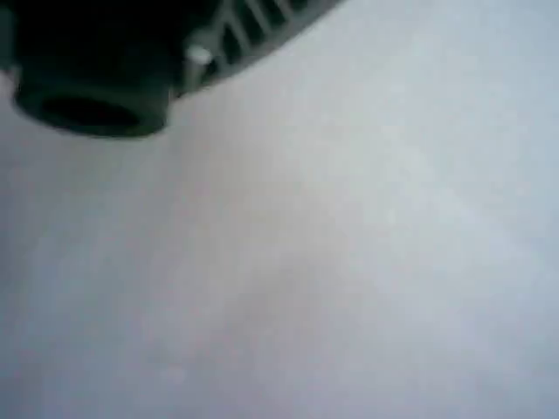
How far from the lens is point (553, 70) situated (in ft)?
0.452

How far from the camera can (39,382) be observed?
19.8 cm

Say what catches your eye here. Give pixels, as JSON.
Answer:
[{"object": "black sleeve", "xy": [88, 82]}]

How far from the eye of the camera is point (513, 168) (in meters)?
0.150
